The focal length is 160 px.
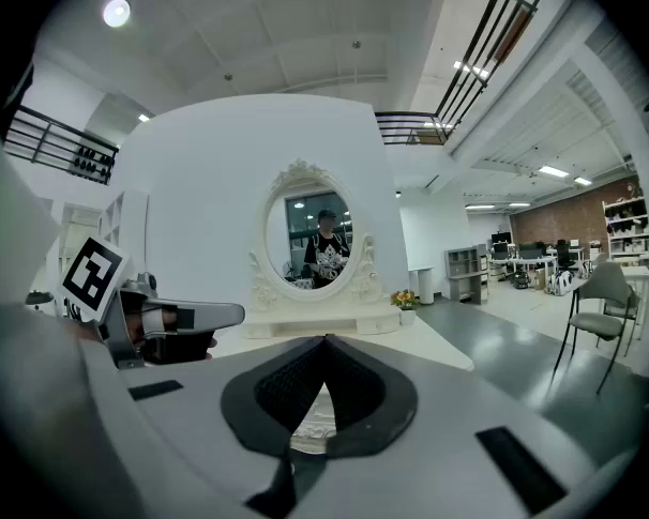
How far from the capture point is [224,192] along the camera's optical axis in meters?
0.783

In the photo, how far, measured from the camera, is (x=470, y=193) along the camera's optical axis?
3.034m

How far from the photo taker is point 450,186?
10.081 ft

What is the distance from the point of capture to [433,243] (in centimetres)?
313.2

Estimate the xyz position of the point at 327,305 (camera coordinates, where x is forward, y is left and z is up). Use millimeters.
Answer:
(735, -12, -214)

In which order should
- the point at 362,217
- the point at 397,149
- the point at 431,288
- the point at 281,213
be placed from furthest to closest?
the point at 431,288, the point at 397,149, the point at 281,213, the point at 362,217

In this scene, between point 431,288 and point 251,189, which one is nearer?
point 251,189

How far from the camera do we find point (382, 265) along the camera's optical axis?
28.77 inches

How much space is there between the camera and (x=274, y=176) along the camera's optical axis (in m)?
0.760

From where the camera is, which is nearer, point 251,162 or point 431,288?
point 251,162

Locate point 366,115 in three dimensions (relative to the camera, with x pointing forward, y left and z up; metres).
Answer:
(0.742, -0.249, 0.852)

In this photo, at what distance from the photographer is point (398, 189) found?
3.271m

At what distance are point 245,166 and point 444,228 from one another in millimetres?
3920

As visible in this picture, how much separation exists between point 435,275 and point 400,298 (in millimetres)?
3261

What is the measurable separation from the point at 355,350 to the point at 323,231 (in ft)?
2.363

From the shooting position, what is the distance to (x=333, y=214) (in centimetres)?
76.6

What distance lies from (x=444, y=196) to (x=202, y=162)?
4.359 m

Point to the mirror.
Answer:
(316, 238)
